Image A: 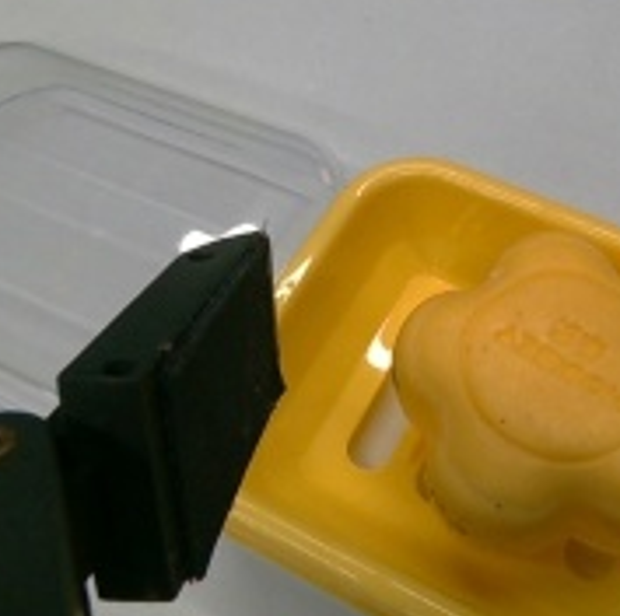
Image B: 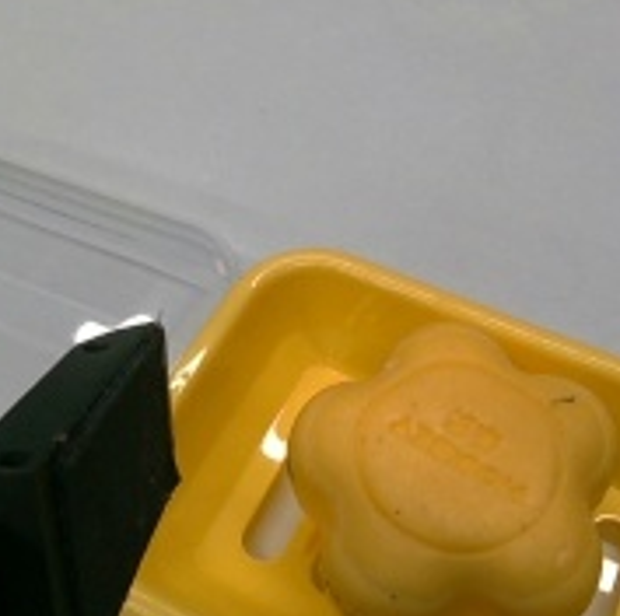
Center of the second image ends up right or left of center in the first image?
Right

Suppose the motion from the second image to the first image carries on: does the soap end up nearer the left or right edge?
Right

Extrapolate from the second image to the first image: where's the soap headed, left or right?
Right

